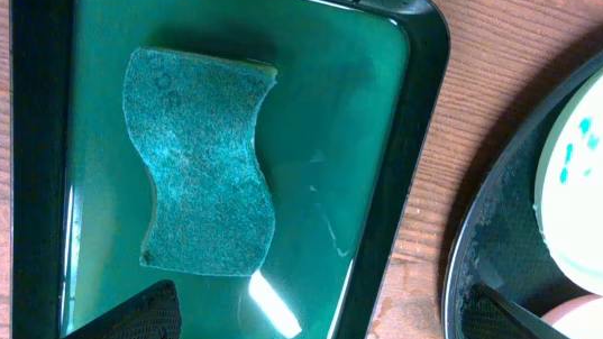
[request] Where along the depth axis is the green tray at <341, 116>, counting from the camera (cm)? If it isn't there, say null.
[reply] 21.2
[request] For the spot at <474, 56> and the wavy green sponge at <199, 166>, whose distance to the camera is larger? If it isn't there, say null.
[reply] spot at <474, 56>
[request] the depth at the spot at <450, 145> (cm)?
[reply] 22.8
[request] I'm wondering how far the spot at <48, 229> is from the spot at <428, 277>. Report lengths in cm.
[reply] 23.5
